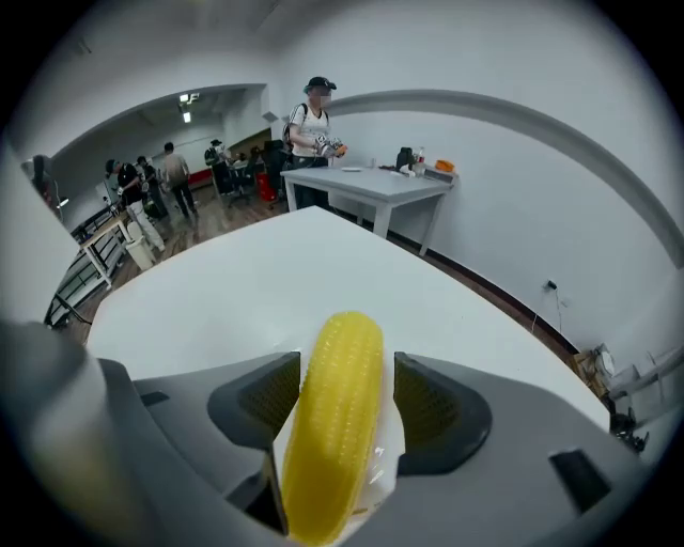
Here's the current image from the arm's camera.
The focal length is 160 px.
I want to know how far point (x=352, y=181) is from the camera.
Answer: Point (x=352, y=181) sits 77.4 cm from the camera.
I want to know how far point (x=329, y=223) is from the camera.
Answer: Point (x=329, y=223) sits 36.7 cm from the camera.
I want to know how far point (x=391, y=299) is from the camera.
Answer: Point (x=391, y=299) sits 20.6 cm from the camera.
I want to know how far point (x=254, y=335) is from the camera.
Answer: Point (x=254, y=335) sits 16.3 cm from the camera.
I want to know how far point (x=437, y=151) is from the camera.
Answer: Point (x=437, y=151) sits 104.2 cm from the camera.
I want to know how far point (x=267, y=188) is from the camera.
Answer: Point (x=267, y=188) sits 258.7 cm from the camera.
